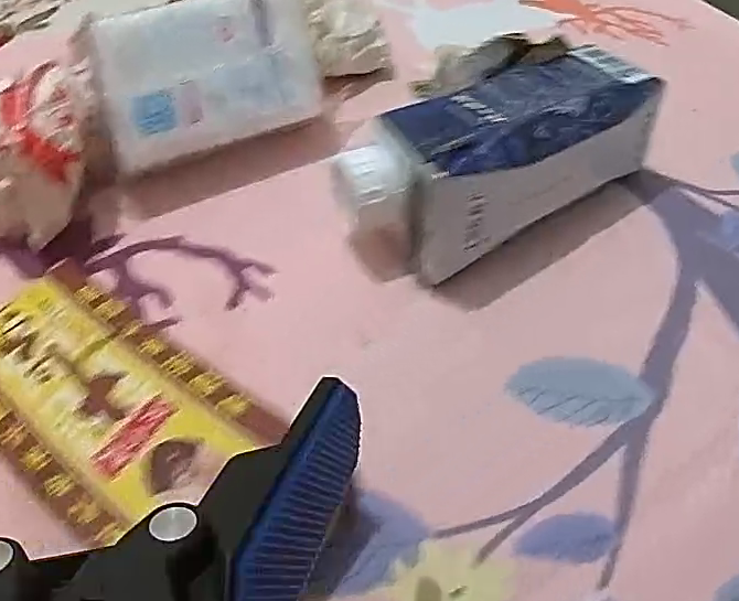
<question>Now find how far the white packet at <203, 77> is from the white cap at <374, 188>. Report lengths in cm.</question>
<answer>About 9.5 cm.</answer>
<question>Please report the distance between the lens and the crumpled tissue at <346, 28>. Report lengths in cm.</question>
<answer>About 31.9 cm.</answer>
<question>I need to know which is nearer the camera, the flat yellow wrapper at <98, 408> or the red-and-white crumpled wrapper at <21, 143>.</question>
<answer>The flat yellow wrapper.</answer>
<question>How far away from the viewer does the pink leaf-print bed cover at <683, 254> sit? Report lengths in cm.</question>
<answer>About 24.7 cm.</answer>
